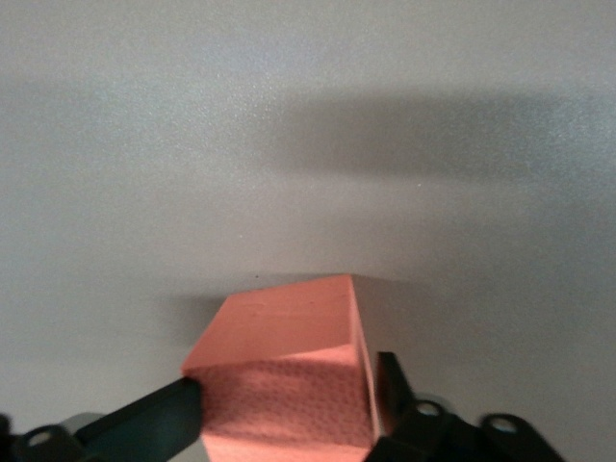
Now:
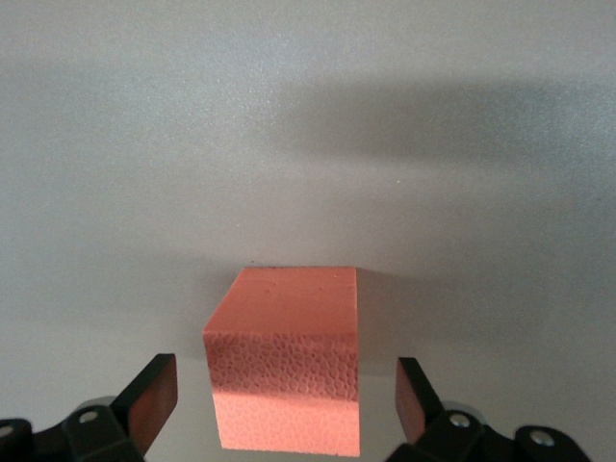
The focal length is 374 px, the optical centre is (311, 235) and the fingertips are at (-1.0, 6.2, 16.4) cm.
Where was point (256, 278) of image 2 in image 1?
[243, 303]
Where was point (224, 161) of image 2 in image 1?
[217, 176]
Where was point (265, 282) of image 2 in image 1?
[252, 305]
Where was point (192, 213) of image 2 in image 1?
[184, 232]
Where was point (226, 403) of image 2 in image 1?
[220, 451]
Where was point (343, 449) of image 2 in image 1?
out of view
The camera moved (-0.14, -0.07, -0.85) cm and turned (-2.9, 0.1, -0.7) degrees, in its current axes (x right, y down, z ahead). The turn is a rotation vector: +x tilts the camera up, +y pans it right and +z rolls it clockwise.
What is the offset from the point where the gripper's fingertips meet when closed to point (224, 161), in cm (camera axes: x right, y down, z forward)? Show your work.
Match in image 1: (217, 176)
Lens distortion: small
Corrected for the turn = (217, 176) rotated by (2.9, -0.1, 0.7) degrees = (216, 155)
Parallax in x = 216 - 224 = -8 px, too small to triangulate
Estimated depth ≈ 18.4 cm
Right of the camera = (x - centre x) × depth / focal length = (224 - 311) × 18.4 / 374 = -4.3 cm
Down from the camera = (y - centre y) × depth / focal length = (161 - 235) × 18.4 / 374 = -3.6 cm
From the fingertips = (right, down, depth) - fingertips = (-4.3, -3.6, 18.4) - (-1.0, 6.2, 16.4) = (-3.3, -9.8, 2.0) cm
Between the fingers? no
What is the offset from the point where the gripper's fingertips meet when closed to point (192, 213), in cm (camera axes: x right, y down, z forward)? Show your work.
Match in image 1: (184, 232)
Lens distortion: small
Corrected for the turn = (184, 232) rotated by (2.9, -0.1, 0.7) degrees = (183, 211)
Parallax in x = 183 - 192 = -9 px, too small to triangulate
Estimated depth ≈ 19.5 cm
Right of the camera = (x - centre x) × depth / focal length = (192 - 311) × 19.5 / 374 = -6.2 cm
Down from the camera = (y - centre y) × depth / focal length = (213 - 235) × 19.5 / 374 = -1.1 cm
From the fingertips = (right, down, depth) - fingertips = (-6.2, -1.1, 19.5) - (-1.0, 6.2, 16.4) = (-5.2, -7.3, 3.1) cm
Between the fingers? no
